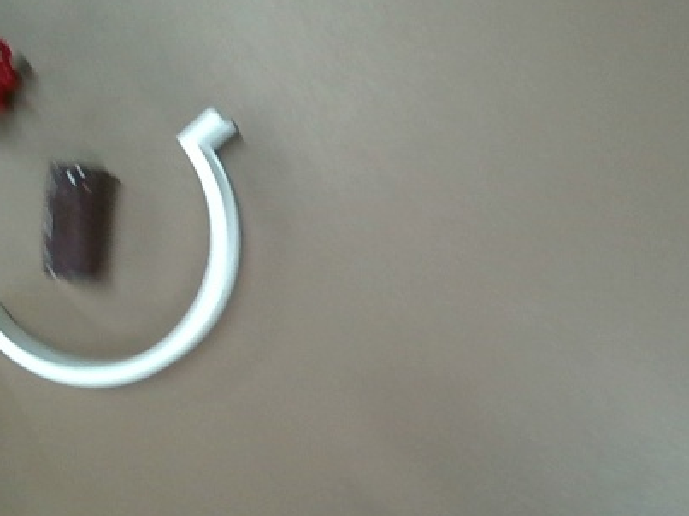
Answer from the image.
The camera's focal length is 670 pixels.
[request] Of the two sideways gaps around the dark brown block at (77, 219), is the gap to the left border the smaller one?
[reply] yes
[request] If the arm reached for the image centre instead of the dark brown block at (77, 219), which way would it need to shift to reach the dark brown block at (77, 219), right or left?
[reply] left
